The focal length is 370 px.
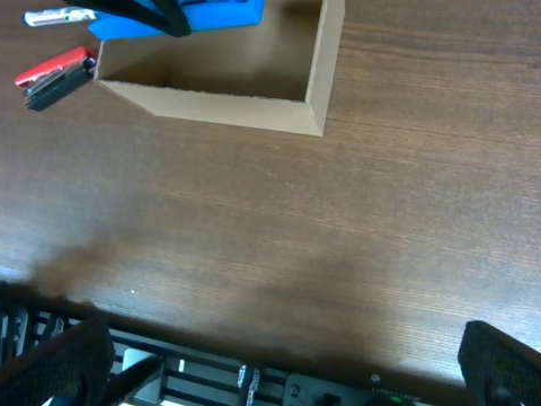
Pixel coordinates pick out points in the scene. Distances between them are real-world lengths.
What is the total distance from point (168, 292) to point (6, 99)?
1.074ft

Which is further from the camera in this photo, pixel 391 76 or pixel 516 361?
pixel 391 76

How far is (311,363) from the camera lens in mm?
366

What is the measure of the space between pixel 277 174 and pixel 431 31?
20.8 centimetres

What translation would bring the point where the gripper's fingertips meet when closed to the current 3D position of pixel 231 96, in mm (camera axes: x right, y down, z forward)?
(-34, -117, 188)

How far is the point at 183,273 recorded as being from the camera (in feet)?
1.327

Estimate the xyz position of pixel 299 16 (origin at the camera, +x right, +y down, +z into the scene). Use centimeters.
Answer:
(3.1, -19.8, 38.6)

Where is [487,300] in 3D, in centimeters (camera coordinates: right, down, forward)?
(20.1, 9.0, 32.8)

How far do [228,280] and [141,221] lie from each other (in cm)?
12.1

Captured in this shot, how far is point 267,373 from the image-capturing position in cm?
36.4

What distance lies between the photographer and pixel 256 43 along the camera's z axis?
396 millimetres

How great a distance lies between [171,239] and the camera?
410 millimetres

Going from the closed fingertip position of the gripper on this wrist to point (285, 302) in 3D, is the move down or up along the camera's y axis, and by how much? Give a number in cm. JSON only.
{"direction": "down", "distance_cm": 6.8}

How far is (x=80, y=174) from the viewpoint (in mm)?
443

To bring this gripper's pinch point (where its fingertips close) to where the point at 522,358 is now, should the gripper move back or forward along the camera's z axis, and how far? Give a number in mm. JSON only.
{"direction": "back", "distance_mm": 25}

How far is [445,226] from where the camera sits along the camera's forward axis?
0.340 metres

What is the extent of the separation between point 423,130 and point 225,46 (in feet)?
0.752

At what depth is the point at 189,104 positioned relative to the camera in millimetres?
333

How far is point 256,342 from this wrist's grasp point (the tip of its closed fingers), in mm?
307

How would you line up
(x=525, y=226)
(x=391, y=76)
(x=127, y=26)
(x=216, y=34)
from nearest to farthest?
(x=127, y=26), (x=525, y=226), (x=391, y=76), (x=216, y=34)

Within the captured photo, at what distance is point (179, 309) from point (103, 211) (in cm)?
14.6

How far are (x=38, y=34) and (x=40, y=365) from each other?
52.7 centimetres

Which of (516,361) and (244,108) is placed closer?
(516,361)

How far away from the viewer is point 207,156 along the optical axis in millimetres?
404

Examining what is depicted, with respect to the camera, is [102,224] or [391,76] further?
[102,224]

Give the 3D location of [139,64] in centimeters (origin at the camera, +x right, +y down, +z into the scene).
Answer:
(-13.1, -13.8, 37.0)

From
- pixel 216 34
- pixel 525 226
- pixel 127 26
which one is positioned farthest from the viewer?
pixel 216 34
